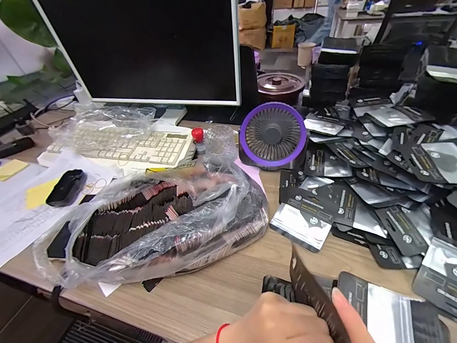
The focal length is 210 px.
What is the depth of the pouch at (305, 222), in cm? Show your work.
Edges: (277, 209), (327, 236)
True size ≈ 11.7 cm
Size in pixels = √((327 - 277)² + (236 - 209)²) = 57 px
Distance from the camera = focal length · true size / size in pixels = 210 · 11.7 / 57 = 43.1 cm
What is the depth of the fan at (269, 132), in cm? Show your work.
Edges: (238, 137), (307, 137)
True size ≈ 16.6 cm
Size in pixels = 307 - 238 = 69 px
Distance from the camera = focal length · true size / size in pixels = 210 · 16.6 / 69 = 50.5 cm
